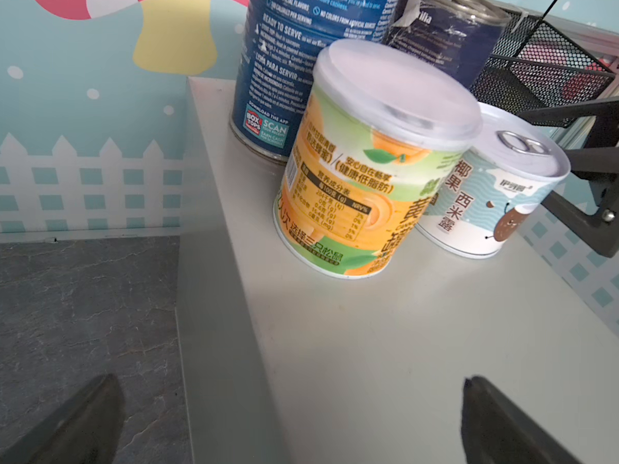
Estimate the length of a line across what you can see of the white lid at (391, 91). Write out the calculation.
Physical span ~ 7.1 cm
Edges: (319, 55), (477, 134)
Span in pixels = sqrt((477 - 319)**2 + (134 - 55)**2) = 177 px
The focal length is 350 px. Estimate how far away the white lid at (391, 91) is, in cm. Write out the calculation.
Distance from the camera = focal length * physical span / span in pixels = 350 * 7.1 / 177 = 14.0 cm
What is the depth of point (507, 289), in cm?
20.5
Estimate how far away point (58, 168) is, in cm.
51.2
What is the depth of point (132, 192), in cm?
57.4
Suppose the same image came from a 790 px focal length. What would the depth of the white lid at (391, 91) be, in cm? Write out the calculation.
Distance from the camera = focal length * physical span / span in pixels = 790 * 7.1 / 177 = 31.7 cm
